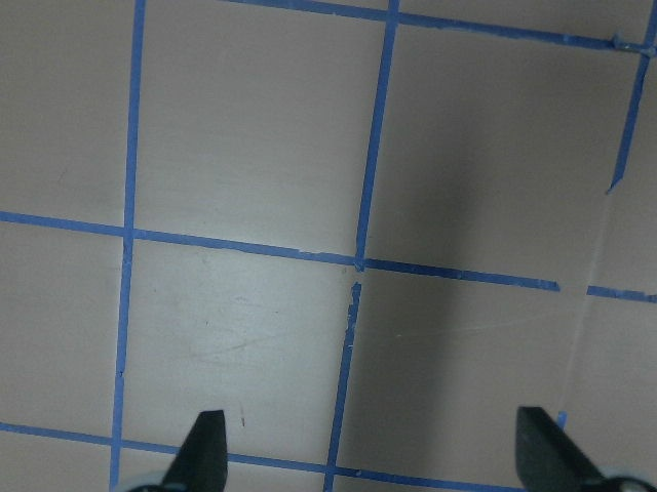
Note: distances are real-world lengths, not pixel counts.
1. Find the distance between pixel (610, 466) and pixel (161, 134).
59.8 centimeters.
2. Which one is less deep in the scene, pixel (4, 441) or pixel (619, 79)?
Pixel (619, 79).
3. So is pixel (161, 134) further from the camera than 100 centimeters, would you say? True or false?
False.
4. Give the 3D distance separating pixel (4, 441) and pixel (347, 174).
48.8 centimeters.
